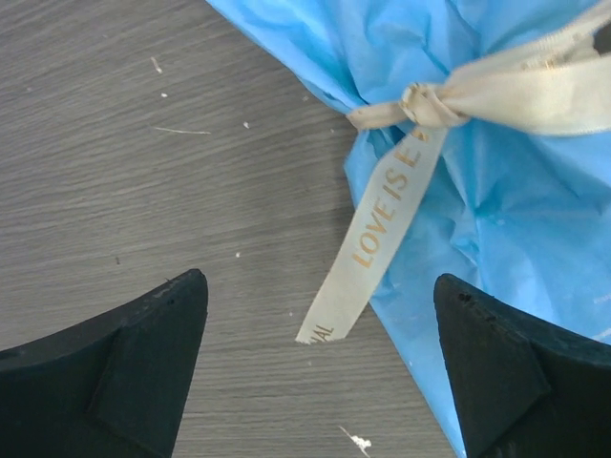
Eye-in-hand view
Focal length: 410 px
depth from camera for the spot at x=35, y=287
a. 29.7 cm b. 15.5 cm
a
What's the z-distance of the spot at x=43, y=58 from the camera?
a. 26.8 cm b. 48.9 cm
a
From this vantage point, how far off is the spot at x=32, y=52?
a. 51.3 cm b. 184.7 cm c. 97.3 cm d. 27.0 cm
d
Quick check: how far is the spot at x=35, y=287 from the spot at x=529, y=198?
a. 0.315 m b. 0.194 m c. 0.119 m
a
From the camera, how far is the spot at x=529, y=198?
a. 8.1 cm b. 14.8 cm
b
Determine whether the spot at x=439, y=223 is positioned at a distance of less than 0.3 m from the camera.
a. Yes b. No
a
